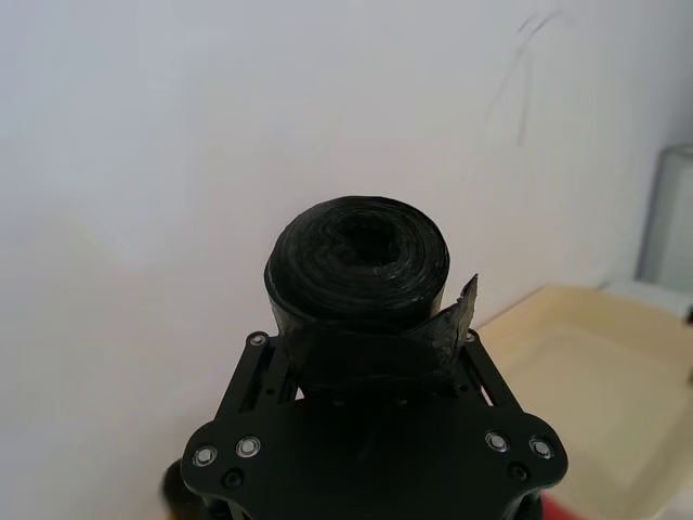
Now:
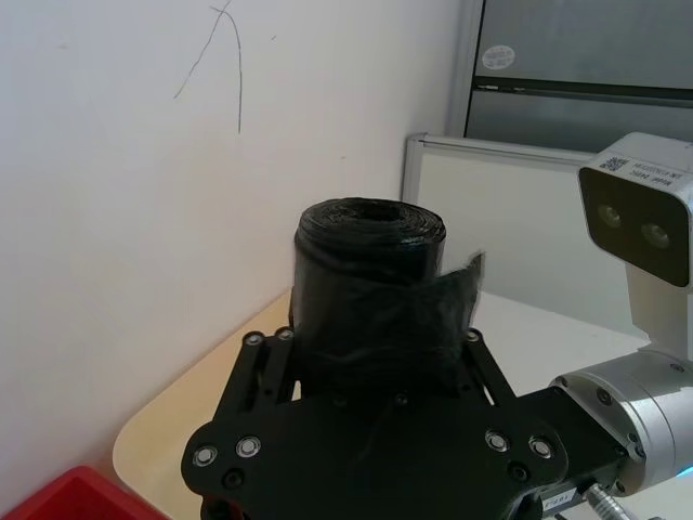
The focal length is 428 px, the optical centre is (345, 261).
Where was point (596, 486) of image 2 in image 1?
out of view
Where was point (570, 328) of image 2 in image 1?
out of view
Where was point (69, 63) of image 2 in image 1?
[420, 111]
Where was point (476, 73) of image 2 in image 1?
out of view
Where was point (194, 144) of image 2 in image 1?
[479, 164]
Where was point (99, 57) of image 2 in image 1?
[434, 105]
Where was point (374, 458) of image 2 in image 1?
on the gripper
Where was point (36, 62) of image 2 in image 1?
[405, 112]
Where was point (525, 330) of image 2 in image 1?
out of view
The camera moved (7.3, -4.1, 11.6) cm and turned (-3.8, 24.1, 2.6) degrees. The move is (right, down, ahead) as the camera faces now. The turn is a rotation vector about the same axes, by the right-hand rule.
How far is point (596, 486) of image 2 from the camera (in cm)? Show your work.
In image 1: out of view, so can't triangulate
Depth ≈ 15.9 cm
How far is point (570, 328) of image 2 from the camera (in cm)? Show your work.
In image 1: out of view, so can't triangulate
Depth ≈ 69.1 cm
